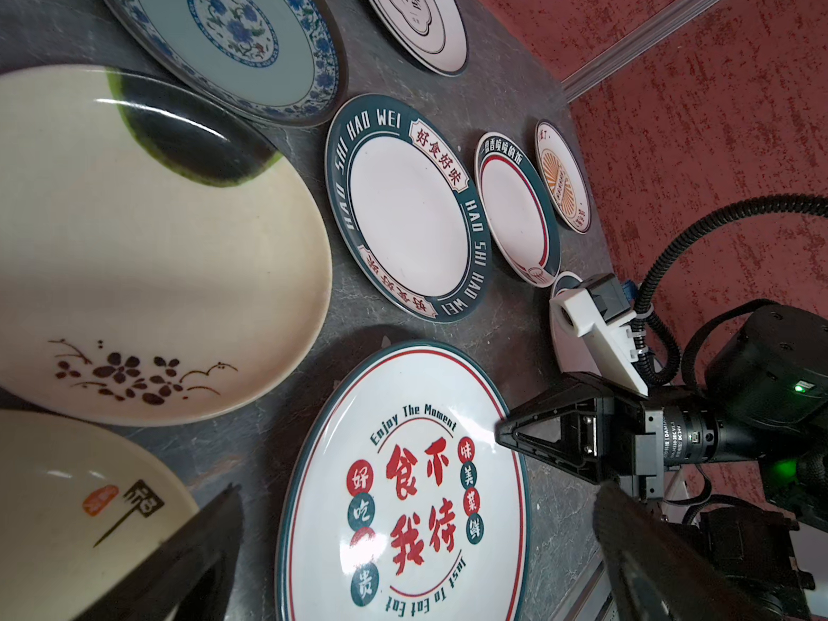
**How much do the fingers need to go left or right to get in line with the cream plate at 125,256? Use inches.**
left 5.0 in

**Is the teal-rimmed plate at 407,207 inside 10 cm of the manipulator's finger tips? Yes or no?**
no

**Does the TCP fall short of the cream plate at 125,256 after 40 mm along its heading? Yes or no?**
yes

